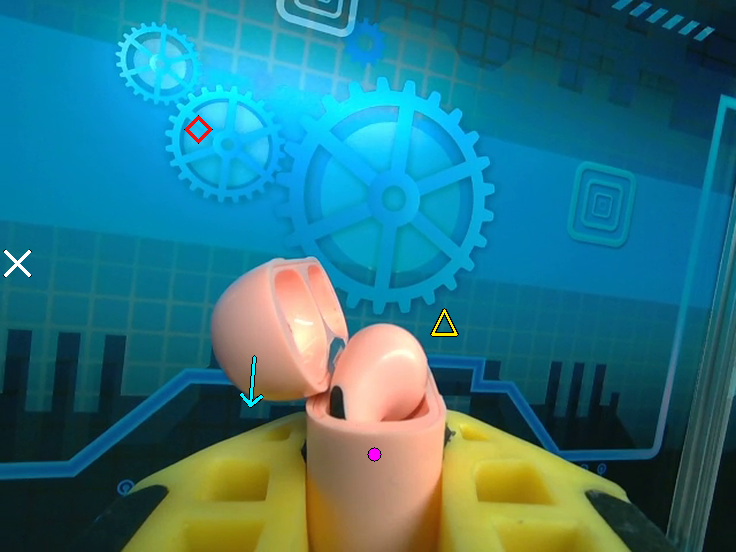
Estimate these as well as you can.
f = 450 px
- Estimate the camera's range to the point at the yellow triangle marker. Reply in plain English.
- Roughly 0.601 metres from the viewpoint.
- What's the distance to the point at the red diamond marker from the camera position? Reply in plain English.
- Roughly 0.482 metres.
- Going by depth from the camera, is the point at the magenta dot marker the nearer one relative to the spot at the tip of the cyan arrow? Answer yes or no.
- Yes
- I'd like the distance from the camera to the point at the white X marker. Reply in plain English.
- Estimated at 0.442 metres.
